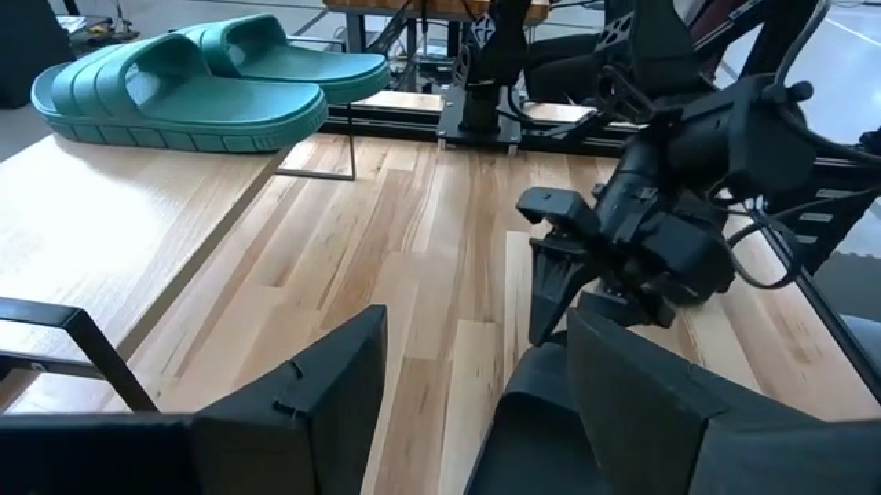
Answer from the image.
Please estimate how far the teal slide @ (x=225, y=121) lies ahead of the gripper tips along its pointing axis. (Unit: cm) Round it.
Roughly 26 centimetres.
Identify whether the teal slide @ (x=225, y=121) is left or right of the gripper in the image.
Left.
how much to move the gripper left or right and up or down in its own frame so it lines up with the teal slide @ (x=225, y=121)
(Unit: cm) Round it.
Left: 18 centimetres, up: 3 centimetres.
